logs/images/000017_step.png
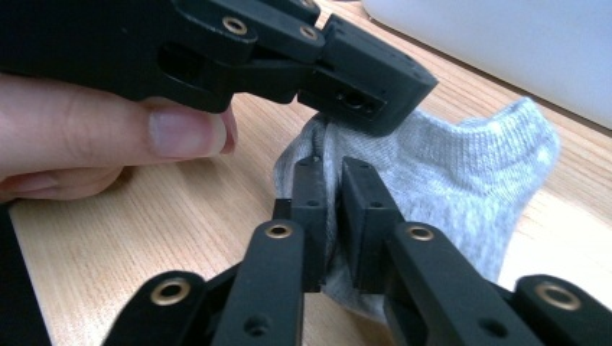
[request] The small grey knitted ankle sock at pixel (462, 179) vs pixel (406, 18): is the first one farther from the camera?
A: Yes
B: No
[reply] B
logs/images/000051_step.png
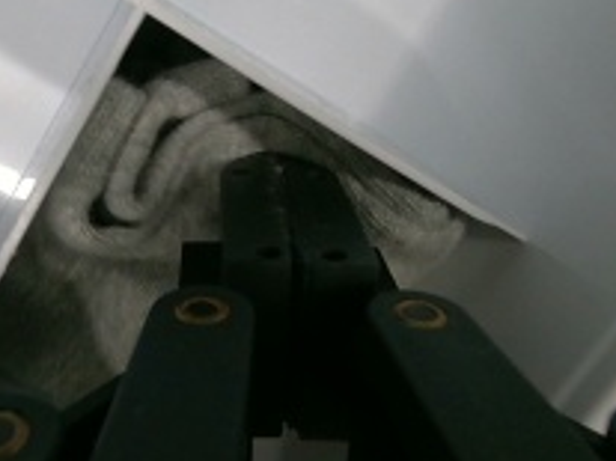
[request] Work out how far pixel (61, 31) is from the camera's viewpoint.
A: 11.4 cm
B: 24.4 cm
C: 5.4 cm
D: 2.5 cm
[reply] A
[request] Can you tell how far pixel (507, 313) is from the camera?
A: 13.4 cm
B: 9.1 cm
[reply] B
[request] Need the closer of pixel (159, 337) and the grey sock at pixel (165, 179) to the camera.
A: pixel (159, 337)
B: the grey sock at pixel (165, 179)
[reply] A
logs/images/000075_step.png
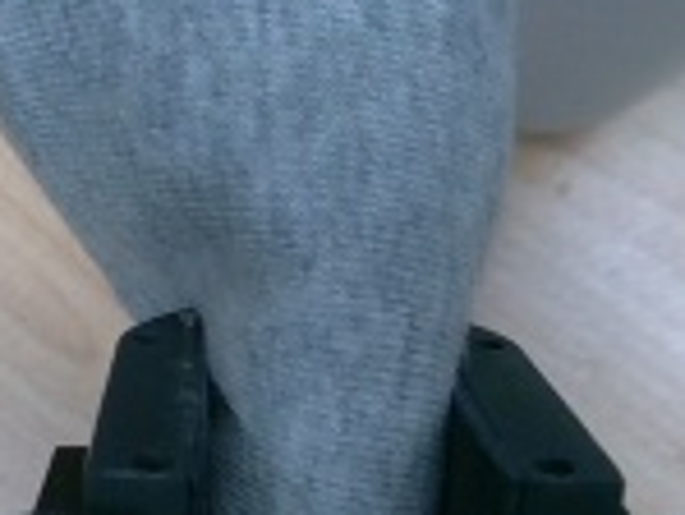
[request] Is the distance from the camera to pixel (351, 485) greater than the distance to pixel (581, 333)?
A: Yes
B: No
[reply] B
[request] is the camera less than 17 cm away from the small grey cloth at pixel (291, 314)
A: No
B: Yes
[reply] B
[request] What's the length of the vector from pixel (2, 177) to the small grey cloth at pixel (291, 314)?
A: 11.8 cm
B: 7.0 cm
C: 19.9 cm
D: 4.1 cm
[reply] A
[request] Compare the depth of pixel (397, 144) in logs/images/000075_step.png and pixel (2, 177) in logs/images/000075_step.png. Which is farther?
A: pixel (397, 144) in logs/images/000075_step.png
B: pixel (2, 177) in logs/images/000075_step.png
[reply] B
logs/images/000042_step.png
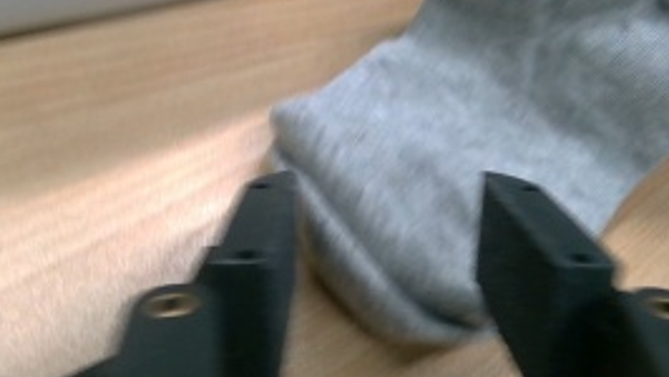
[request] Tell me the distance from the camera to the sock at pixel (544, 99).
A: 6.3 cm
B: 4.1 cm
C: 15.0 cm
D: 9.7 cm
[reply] C
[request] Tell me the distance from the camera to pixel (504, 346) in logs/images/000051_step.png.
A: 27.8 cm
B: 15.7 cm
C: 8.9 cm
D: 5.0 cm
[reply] C
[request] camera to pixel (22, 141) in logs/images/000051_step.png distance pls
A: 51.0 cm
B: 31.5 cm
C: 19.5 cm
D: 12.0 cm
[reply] D
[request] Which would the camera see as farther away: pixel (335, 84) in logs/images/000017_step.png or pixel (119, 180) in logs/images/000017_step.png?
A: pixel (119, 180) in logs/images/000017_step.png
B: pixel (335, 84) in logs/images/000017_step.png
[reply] A
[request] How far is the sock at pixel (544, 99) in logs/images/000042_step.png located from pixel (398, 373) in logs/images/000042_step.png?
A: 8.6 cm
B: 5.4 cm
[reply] A
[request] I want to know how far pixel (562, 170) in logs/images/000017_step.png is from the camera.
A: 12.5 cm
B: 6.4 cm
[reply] A
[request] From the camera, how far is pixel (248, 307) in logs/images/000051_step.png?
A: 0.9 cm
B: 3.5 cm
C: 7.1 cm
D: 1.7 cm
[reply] C
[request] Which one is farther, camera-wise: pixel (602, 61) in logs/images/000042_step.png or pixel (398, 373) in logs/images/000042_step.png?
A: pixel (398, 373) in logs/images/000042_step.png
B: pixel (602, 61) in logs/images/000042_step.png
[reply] B
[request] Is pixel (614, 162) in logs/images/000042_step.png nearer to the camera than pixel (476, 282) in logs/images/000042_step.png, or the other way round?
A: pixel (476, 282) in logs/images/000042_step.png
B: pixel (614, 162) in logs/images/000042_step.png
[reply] A
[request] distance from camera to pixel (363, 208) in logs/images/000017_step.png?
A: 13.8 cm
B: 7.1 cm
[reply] B
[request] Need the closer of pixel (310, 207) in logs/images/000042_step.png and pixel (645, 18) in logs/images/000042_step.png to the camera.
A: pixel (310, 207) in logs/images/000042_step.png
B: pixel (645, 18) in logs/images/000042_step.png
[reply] A
